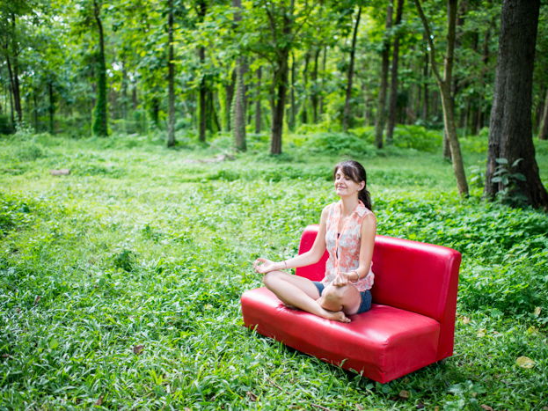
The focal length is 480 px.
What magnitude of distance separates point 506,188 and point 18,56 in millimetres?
19670

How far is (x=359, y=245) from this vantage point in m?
3.77

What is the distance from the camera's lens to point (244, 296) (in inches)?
166

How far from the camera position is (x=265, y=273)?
397 centimetres

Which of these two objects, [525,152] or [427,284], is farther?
[525,152]

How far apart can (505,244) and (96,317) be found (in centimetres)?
471

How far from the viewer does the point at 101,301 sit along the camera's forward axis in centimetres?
455

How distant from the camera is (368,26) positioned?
2582cm

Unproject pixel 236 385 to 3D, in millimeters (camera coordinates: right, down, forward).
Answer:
(-257, 1223, 3269)

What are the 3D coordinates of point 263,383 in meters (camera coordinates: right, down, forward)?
(-0.07, 1.24, 3.34)

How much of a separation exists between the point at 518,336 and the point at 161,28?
16691mm

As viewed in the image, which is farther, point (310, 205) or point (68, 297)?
point (310, 205)

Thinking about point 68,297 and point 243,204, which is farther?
point 243,204

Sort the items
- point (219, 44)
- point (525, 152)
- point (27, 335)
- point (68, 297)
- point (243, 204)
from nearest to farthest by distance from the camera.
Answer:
point (27, 335) → point (68, 297) → point (525, 152) → point (243, 204) → point (219, 44)

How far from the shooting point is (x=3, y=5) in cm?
1041

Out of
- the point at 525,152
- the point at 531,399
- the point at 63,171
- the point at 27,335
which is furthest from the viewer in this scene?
the point at 63,171

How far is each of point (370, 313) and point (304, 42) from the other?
41.7 ft

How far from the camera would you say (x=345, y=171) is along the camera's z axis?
3766 millimetres

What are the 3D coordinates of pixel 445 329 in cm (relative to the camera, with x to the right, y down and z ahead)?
(128, 93, 355)

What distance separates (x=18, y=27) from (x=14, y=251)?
41.7 feet

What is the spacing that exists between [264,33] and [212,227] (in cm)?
898

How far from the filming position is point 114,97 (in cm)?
4577

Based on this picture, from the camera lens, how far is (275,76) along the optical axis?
16.0 m
